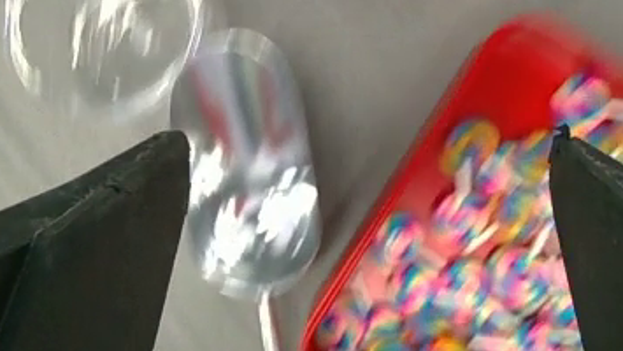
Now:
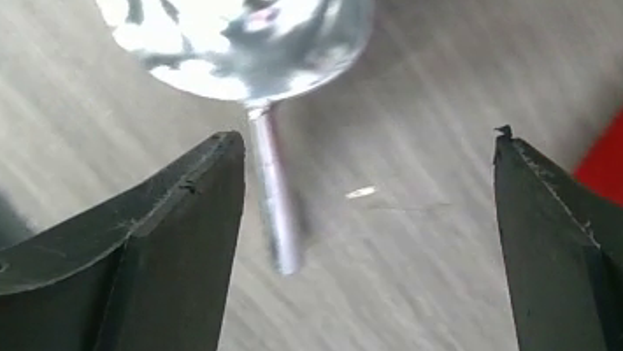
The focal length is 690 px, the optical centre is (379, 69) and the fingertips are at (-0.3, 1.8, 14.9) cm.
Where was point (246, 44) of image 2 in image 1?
[256, 265]
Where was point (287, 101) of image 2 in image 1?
[278, 299]
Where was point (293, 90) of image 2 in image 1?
[280, 290]
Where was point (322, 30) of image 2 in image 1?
[293, 254]
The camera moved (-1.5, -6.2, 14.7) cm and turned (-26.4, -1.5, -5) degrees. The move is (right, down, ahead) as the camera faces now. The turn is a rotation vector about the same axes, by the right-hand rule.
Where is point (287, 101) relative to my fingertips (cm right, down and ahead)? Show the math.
Same point in image 1: (278, 299)
Lens distortion: small
With the camera's turn undone = (278, 299) rotated by (26.4, 1.5, 5) degrees = (295, -36)
Parallax in y = -36 - 101 = -137 px
Pixels from centre = -36 - 69 = -105 px
Depth = (focal length × move down - pixels from centre × move ahead) / parallax = (690 × (-6.2) - (-105) × 14.7) / (-137) = (-4278 - (-1543.5)) / (-137) = -2734.5 / (-137) = 20.0 cm
Right of the camera = (x - centre x) × depth / focal length = (287 - 379) × 20.0 / 690 = -2.7 cm
Down from the camera = (y - centre y) × depth / focal length = (101 - 69) × 20.0 / 690 = 0.9 cm
From the fingertips = (right, down, depth) - fingertips = (-2.7, 0.9, 20.0) - (-0.3, 1.8, 14.9) = (-2.4, -0.9, 5.1) cm
Between the fingers? no
